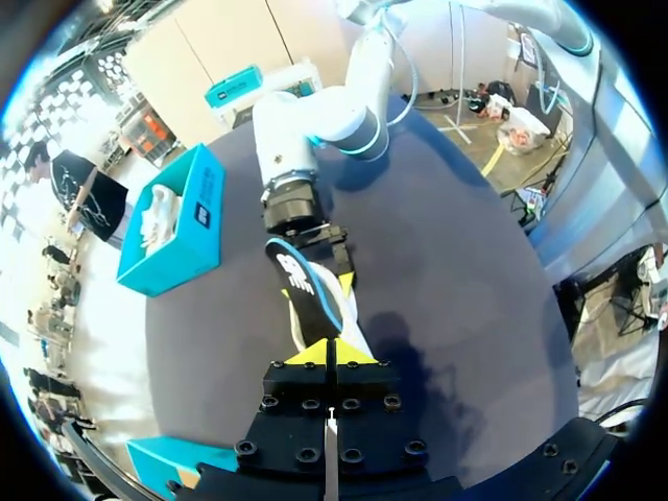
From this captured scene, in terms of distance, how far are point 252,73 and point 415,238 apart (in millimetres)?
1537

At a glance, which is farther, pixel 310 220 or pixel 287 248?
pixel 310 220

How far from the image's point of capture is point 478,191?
0.387 meters

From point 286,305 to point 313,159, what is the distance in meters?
0.256

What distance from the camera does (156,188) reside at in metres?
0.512

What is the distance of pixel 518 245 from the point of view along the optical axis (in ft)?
1.044

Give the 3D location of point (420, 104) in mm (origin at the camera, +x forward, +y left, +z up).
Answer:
(1781, -918, 1577)

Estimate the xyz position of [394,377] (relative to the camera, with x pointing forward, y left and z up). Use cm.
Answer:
(7.4, -2.4, -4.7)

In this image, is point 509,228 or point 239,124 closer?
point 509,228

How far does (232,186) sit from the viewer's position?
1.893ft

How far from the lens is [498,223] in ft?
1.141

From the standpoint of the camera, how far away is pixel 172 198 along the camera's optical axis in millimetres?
551

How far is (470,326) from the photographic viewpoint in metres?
0.293

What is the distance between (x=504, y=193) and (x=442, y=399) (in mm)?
989

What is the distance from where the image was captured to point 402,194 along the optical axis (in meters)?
0.427

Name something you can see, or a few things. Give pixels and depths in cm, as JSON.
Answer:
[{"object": "shoe", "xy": [339, 317], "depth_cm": 27.5}]

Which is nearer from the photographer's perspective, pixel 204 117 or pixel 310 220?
pixel 310 220

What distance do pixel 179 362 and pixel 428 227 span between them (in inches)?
24.33
